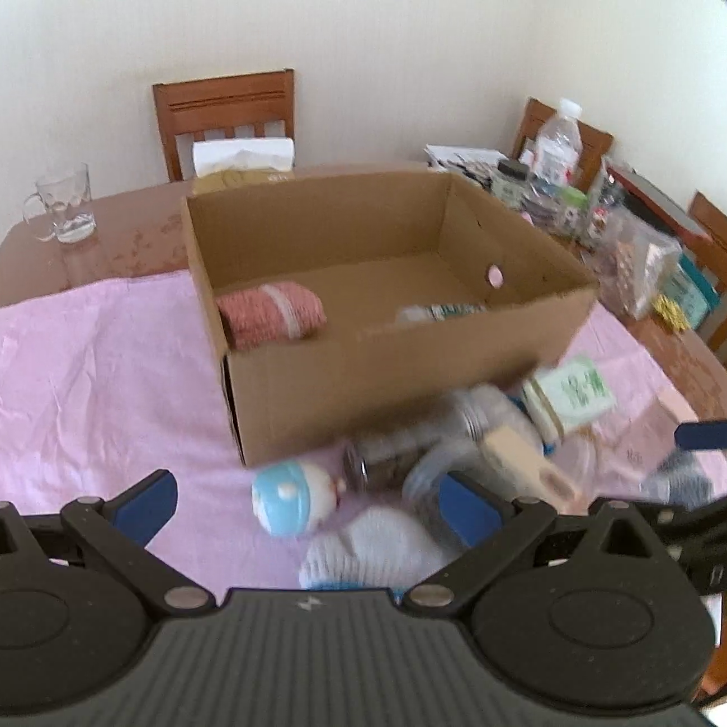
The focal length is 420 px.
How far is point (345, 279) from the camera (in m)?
0.419
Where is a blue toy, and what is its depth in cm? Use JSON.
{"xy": [294, 498], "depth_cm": 21.5}
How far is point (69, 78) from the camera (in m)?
0.737
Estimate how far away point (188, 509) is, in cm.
24.9
